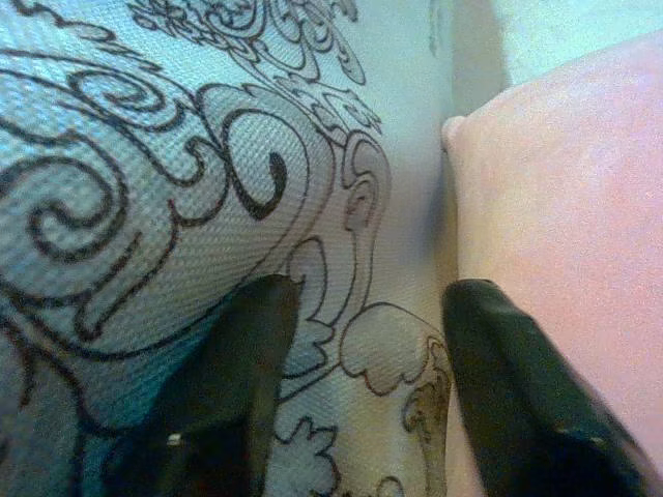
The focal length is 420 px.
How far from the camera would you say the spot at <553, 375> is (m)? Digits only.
0.065
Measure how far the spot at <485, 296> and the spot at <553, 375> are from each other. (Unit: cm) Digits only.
2.5
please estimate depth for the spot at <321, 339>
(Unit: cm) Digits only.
11.8
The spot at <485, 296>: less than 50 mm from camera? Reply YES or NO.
NO.
